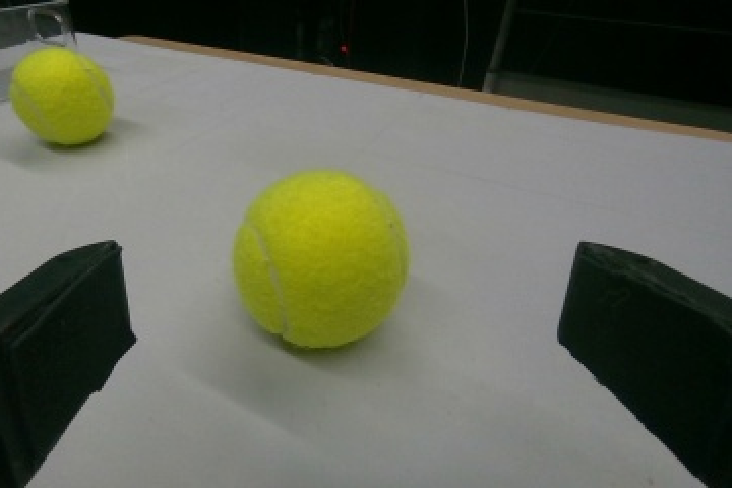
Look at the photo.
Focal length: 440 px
For a two-finger grasp, how wide is the tennis ball at (320, 255)?
Answer: 6.0 centimeters.
What's the camera depth reading for the tennis ball at (320, 255)?
Answer: 13.7 centimeters.
